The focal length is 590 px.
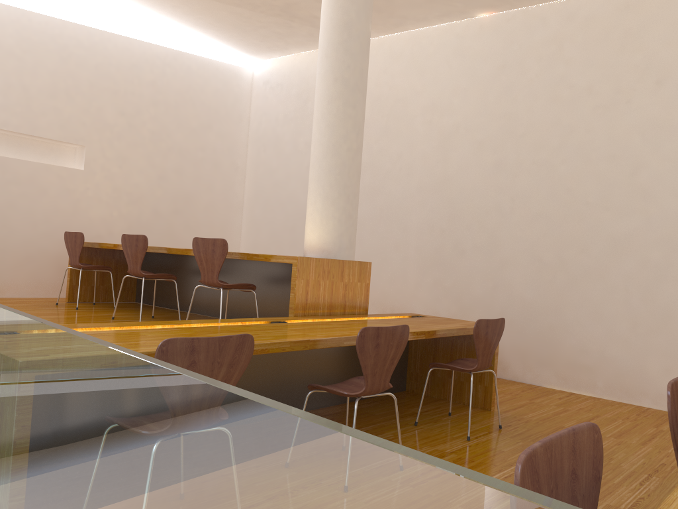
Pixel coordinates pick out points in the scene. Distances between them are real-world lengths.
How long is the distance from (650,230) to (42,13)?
20.2 feet

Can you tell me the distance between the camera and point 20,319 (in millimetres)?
1521

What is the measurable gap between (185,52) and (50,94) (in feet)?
5.90

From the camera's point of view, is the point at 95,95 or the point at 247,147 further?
the point at 247,147

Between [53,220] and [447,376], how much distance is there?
4361 mm

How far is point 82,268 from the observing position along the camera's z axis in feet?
17.6

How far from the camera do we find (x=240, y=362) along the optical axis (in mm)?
2022

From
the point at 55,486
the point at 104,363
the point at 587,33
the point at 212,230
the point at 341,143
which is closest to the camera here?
the point at 104,363

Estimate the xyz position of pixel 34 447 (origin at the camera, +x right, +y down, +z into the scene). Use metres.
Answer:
(-0.72, 0.45, 1.39)

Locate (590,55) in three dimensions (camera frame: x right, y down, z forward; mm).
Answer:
(2177, -1724, 5088)

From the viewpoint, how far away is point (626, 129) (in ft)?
15.9

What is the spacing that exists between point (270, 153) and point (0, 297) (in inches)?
140

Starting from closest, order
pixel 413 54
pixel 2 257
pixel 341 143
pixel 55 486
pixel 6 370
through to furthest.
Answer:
1. pixel 55 486
2. pixel 6 370
3. pixel 341 143
4. pixel 2 257
5. pixel 413 54

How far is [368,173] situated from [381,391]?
4202mm

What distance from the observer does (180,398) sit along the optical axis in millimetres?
936

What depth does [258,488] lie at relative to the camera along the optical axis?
78 cm

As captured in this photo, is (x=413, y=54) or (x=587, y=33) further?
(x=413, y=54)

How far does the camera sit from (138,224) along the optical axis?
685cm

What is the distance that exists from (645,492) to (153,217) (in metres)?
5.82

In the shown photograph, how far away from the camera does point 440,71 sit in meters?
6.07

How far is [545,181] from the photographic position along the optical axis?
17.3 ft

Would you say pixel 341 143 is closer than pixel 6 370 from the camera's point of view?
No

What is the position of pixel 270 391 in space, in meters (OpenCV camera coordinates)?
(-0.41, 0.82, 3.51)
